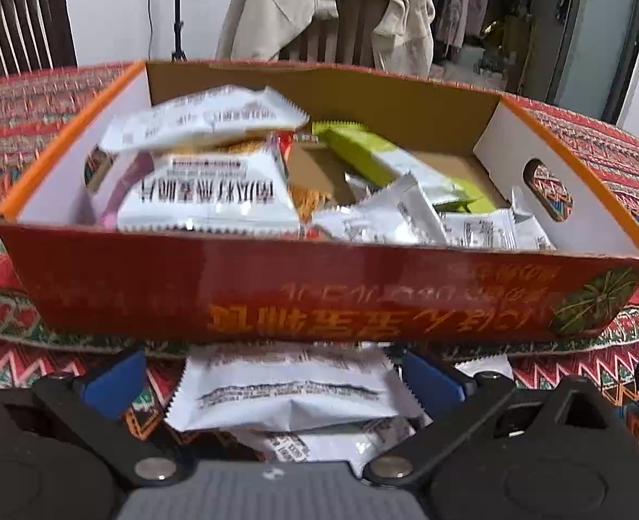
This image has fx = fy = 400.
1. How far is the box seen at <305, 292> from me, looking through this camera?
around 15.4 cm
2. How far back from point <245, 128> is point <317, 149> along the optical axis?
around 18.4 cm
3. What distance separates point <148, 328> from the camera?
around 16.7 cm
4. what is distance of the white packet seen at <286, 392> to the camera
around 13.6 cm
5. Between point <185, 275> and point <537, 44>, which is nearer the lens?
point <185, 275>
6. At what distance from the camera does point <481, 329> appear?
around 18.5 cm
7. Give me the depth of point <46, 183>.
around 15.6 cm
